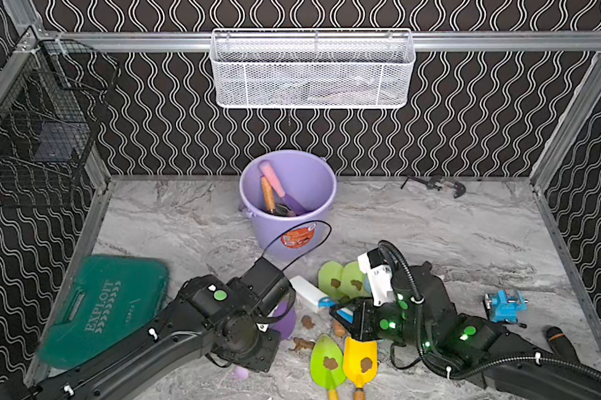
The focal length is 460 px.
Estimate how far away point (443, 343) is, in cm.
62.1
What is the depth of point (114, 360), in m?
0.471
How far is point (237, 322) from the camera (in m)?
0.549
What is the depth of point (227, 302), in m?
0.554
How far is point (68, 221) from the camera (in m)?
1.117
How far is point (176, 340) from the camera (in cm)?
50.4
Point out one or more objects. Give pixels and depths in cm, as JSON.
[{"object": "lime front trowel wooden handle", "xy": [269, 193], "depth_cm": 104.1}, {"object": "purple front trowel pink handle", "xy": [294, 205], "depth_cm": 112.8}, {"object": "small blue clamp tool", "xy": [507, 308], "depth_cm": 94.4}, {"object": "lime front trowel yellow handle", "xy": [326, 364], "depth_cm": 90.9}]
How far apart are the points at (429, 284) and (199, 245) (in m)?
0.635
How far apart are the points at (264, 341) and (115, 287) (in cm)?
41.5
